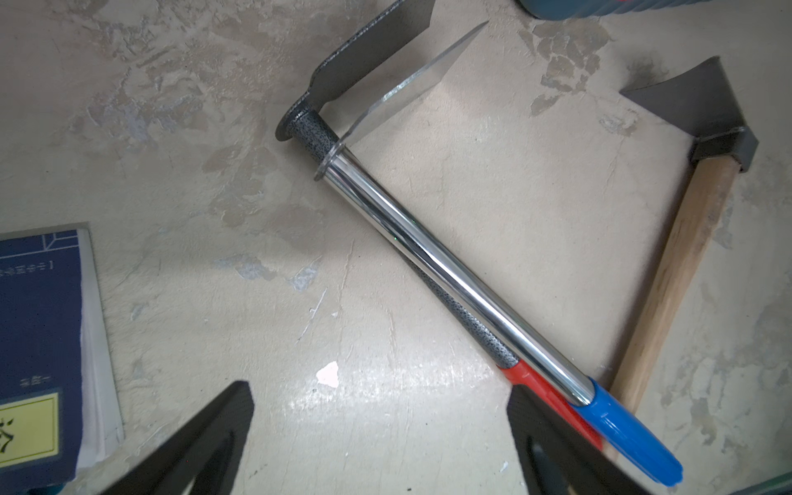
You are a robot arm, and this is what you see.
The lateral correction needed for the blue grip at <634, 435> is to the right.
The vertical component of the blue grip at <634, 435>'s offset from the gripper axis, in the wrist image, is 4.8 inches down.
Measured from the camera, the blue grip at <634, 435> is 7.9 inches away.
